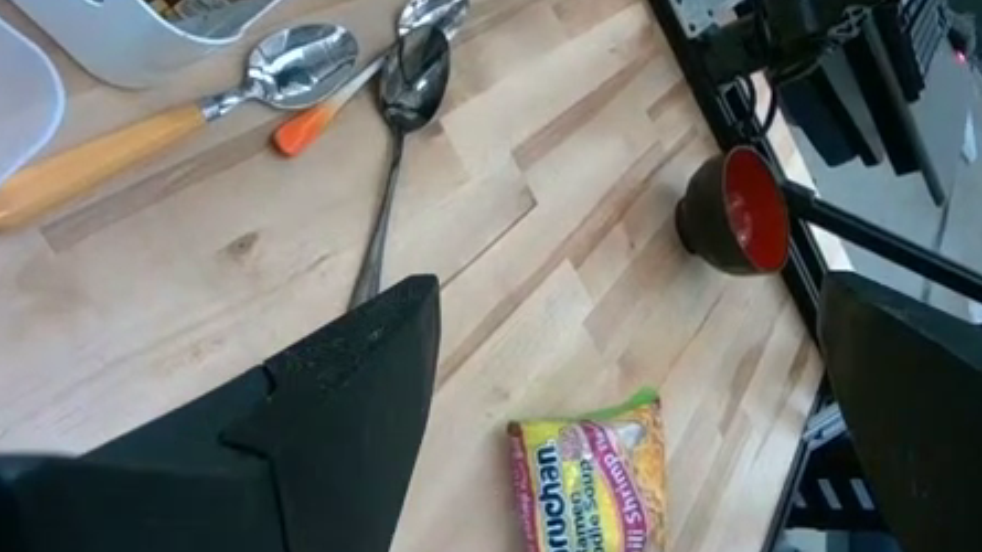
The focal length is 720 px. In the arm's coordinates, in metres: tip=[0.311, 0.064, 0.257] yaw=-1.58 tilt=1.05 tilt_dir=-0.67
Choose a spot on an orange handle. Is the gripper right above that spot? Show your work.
Orange handle: at (102, 157)
Where the gripper would land: (91, 409)
Error right in the picture ≈ -0.021 m
Error up in the picture ≈ 0.101 m
Picture right, in the arm's axes = (cos(yaw), sin(yaw)) = (cos(-1.58), sin(-1.58)) = (-0.009, -1.000)
Picture up, in the arm's axes = (-sin(yaw), cos(yaw)) = (1.000, -0.009)
Move = error right × picture right + error up × picture up = -0.021 × (-0.009, -1.000) + 0.101 × (1.000, -0.009) = (0.101, 0.020) m
Target = tip + move = (0.311, 0.064) + (0.101, 0.020) = (0.412, 0.084) m
Length of the move = √(0.101² + 0.020²) = 0.103 m
Lined up (within 0.02 m)? 0.103 ≥ 0.02, so no
